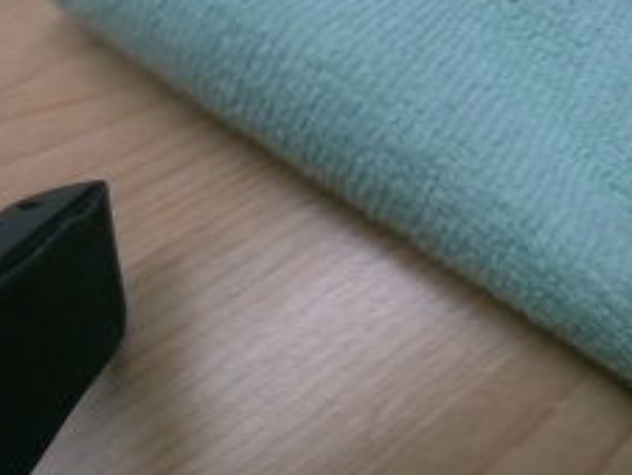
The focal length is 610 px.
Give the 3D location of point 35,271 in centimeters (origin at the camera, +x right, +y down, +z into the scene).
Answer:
(-3.0, 0.4, 7.1)

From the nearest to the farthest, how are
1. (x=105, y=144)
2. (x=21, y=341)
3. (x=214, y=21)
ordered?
(x=21, y=341), (x=214, y=21), (x=105, y=144)

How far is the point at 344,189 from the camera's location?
10.1 centimetres

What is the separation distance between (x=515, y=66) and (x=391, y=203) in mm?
30

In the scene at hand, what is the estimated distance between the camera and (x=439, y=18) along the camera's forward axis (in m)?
0.091

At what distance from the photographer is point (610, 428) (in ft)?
0.290

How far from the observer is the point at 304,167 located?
104 mm

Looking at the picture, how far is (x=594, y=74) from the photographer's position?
3.70 inches

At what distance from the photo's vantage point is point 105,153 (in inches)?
4.53

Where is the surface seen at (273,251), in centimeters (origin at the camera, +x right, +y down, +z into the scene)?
(-0.7, 0.2, 10.5)

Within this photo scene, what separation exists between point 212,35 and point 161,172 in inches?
1.22

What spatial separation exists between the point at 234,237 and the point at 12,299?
4.3 cm

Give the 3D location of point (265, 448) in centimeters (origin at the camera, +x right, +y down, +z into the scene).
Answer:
(-0.7, 3.1, 9.4)

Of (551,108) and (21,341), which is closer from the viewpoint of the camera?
(21,341)

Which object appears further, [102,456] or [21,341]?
[102,456]

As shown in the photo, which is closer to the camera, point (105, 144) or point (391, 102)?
point (391, 102)

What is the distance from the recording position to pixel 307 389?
0.315ft

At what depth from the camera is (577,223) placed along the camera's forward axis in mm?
83

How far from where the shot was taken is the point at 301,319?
100mm

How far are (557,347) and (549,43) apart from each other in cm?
4.9

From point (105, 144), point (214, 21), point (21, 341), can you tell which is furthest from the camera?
point (105, 144)

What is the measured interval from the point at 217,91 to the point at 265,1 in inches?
0.60
